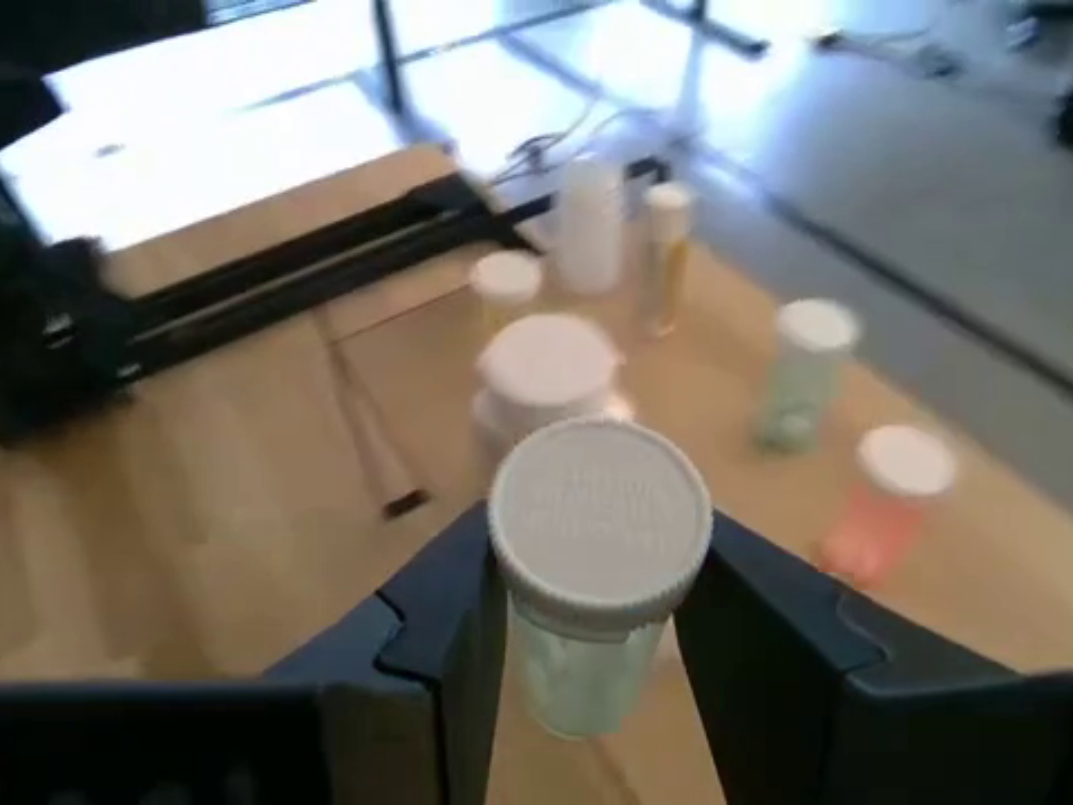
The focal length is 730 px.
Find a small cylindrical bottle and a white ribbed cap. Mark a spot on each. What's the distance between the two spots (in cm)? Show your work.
Small cylindrical bottle: pixel (671, 197), depth ≈ 29.6 cm
White ribbed cap: pixel (506, 276), depth ≈ 28.4 cm
Difference in the image plane ≈ 7.5 cm
Depth difference = 29.6 - 28.4 = 1.2 cm
Distance = sqrt(difference in the image plane^2 + depth difference^2) = sqrt(7.5^2 + 1.2^2) = 7.6 cm
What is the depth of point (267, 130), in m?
2.610
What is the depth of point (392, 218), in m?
0.658
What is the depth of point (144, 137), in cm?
262.2
